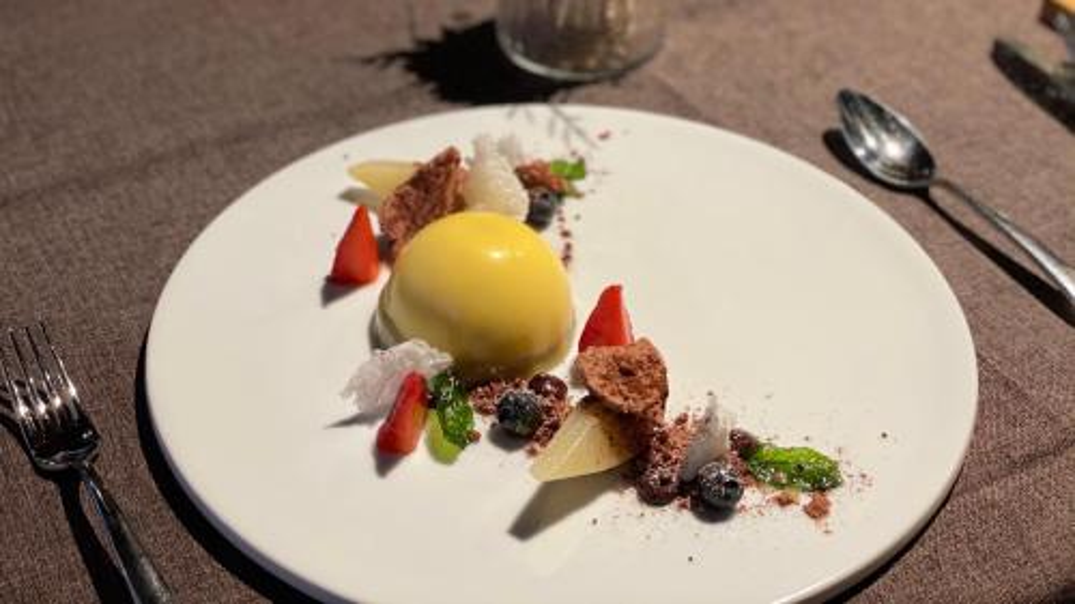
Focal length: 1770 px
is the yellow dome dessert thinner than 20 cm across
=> yes
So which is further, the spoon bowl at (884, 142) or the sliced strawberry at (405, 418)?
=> spoon bowl
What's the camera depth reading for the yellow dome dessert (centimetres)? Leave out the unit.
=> 62.8
